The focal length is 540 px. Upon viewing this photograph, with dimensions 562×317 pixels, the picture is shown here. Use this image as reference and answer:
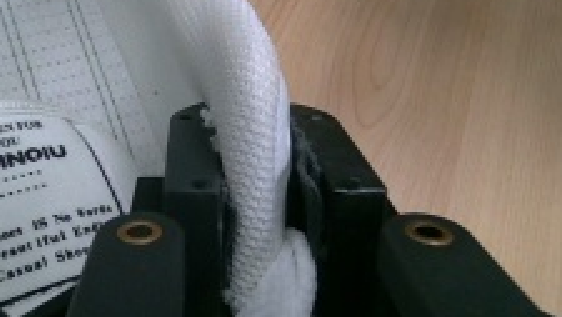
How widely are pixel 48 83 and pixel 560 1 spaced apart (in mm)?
297

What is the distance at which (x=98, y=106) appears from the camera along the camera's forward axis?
0.146 m

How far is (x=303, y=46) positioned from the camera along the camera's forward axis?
0.222 meters

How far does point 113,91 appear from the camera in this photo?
0.149 m

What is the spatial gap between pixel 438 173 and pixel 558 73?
116 mm

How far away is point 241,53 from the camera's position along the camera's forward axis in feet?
0.298

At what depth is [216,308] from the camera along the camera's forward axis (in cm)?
7.8

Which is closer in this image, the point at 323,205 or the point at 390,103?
the point at 323,205

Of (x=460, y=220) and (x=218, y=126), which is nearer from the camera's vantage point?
(x=218, y=126)

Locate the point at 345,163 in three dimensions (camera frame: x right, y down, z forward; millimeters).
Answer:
(9, 1, 85)

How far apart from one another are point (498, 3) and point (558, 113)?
6.4 cm

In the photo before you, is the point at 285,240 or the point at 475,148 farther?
the point at 475,148

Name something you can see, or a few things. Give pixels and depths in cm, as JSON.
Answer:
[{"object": "white sneaker", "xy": [41, 6], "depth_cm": 15.1}]

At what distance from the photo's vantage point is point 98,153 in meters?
0.113

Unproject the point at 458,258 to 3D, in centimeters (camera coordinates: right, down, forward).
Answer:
(2.1, 1.2, 7.1)

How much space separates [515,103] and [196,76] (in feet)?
0.705

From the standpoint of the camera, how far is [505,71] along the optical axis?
0.928 feet

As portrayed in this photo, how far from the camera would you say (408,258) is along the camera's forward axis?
0.070 meters
